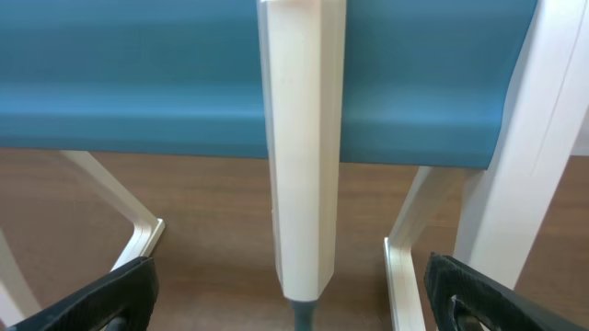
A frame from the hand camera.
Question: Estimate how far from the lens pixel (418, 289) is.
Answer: It's 0.304 m away.

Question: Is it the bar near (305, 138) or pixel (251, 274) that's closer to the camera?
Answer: It's the bar near (305, 138).

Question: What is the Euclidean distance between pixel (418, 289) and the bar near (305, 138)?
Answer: Best guess: 0.268 m.

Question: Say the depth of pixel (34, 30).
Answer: About 0.134 m.

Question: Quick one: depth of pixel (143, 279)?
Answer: 0.092 m or so.

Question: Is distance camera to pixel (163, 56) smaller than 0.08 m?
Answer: no

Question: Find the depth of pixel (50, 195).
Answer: 0.442 m from the camera.

